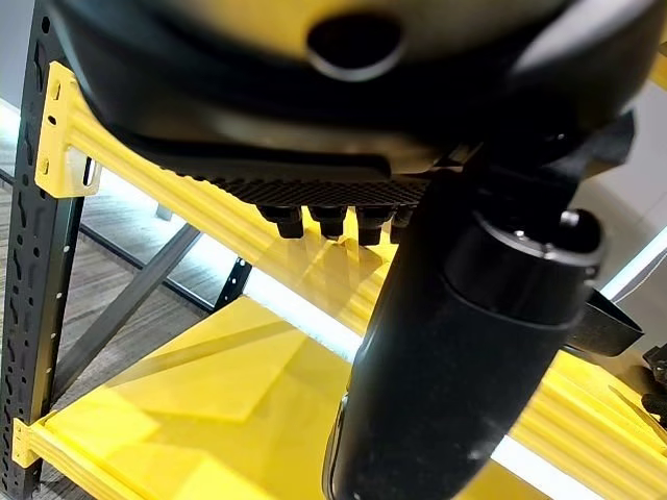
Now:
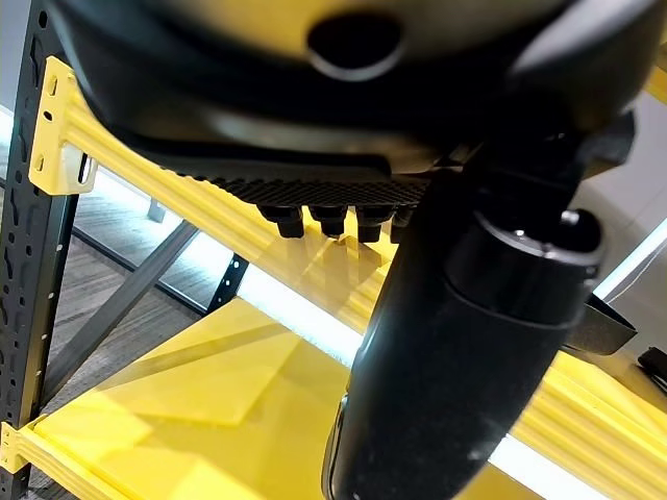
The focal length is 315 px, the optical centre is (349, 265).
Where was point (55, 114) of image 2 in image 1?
[59, 118]
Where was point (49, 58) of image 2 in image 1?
[52, 63]
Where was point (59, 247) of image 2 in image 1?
[66, 248]
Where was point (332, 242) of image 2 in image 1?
[332, 244]
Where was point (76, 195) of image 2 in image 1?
[82, 197]
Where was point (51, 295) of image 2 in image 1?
[59, 295]
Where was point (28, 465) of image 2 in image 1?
[39, 459]
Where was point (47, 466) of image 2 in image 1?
[57, 461]
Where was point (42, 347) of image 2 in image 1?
[51, 345]
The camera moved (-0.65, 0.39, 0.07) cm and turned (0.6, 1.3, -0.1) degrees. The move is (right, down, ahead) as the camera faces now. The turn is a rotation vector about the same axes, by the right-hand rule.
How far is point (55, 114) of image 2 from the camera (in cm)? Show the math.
Match in image 1: (59, 118)
Lens distortion: small
Corrected for the turn = (59, 118) rotated by (-0.6, -1.3, 0.1) degrees = (47, 118)
Parallax in x = 47 - 55 = -8 px, too small to triangulate
Estimated depth: about 25.5 cm
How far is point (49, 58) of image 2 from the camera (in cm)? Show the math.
Match in image 1: (52, 63)
Lens distortion: too large to triangulate
Estimated depth: about 24.5 cm
